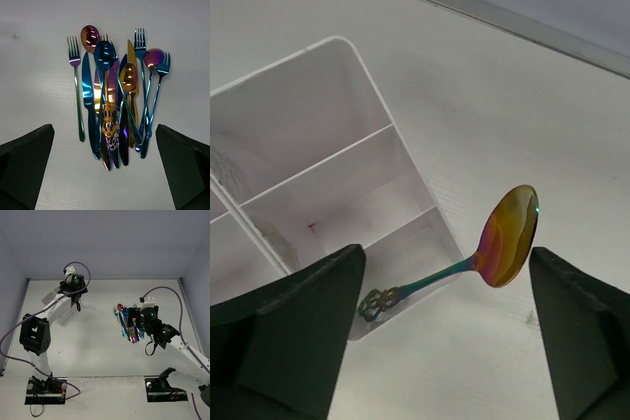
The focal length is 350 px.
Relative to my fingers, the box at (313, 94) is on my left.
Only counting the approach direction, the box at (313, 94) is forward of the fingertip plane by 9.8 centimeters.
